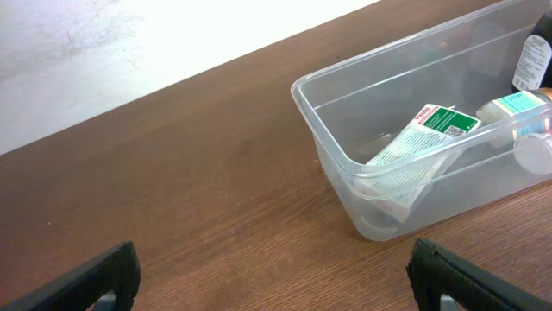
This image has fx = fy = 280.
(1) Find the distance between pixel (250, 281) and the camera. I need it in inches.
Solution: 9.2 inches.
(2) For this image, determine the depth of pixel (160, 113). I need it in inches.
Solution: About 19.1 inches.
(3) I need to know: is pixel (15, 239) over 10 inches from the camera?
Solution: Yes
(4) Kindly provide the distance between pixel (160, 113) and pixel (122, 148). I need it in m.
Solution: Close to 0.088 meters.
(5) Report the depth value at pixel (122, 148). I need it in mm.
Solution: Estimated at 438 millimeters.
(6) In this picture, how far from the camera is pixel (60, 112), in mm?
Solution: Around 534 millimeters.
